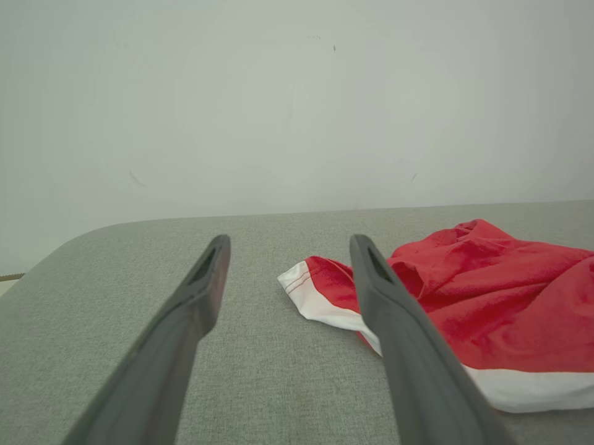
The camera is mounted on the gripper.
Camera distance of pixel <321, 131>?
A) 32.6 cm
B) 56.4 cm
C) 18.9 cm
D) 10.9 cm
B
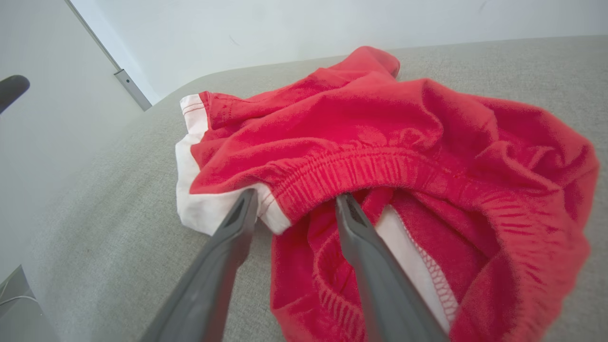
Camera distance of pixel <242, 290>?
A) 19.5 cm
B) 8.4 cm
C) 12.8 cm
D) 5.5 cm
C
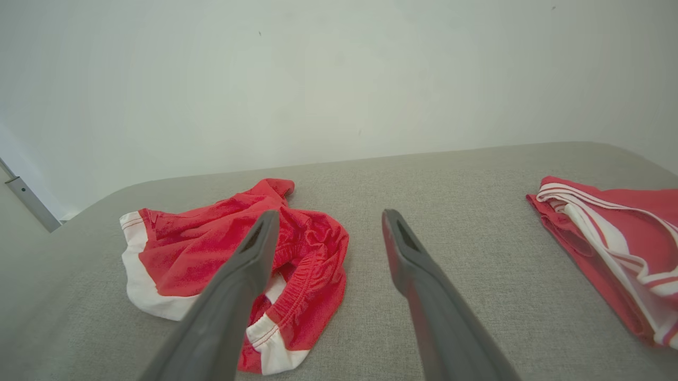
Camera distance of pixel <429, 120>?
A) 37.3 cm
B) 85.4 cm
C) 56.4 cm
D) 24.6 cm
C
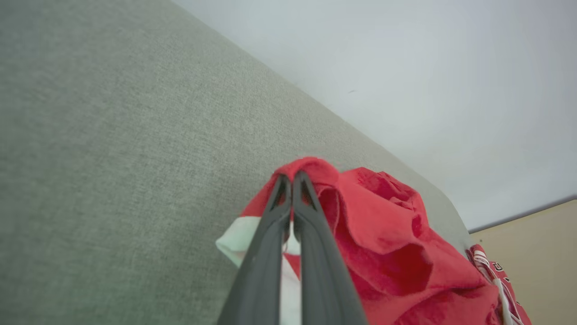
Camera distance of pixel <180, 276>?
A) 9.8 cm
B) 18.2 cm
A
